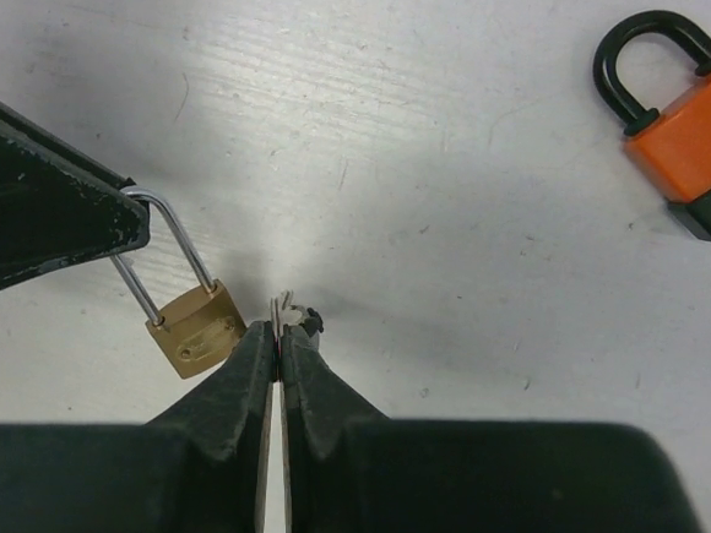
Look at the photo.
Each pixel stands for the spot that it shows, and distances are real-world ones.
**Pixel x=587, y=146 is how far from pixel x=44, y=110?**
20.6 centimetres

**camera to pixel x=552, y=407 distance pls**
21.5 centimetres

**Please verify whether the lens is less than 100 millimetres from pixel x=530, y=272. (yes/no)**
no

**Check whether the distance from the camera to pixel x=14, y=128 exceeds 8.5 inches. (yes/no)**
no

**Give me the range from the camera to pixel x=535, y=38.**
18.9 centimetres

